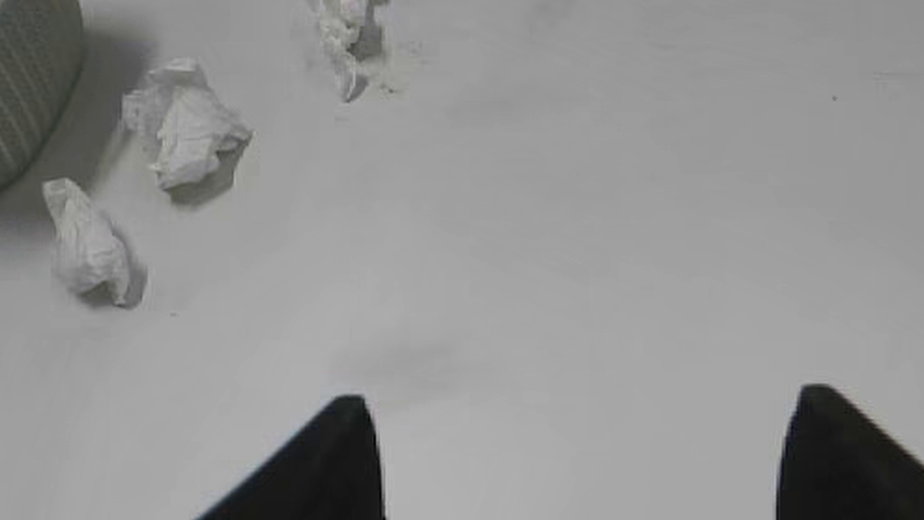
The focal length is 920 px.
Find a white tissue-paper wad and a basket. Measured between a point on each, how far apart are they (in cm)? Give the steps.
White tissue-paper wad: at (184, 124), depth ≈ 42.7 cm
Basket: at (38, 40), depth ≈ 43.3 cm
Offset across the image ≈ 8.1 cm
Depth offset = 43.3 - 42.7 = 0.6 cm
Straight-line distance = √(offset across the image² + depth offset²) = √(8.1² + 0.6²) = 8.1 cm
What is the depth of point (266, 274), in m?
0.405
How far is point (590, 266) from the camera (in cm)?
39.5
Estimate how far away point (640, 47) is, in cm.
47.3
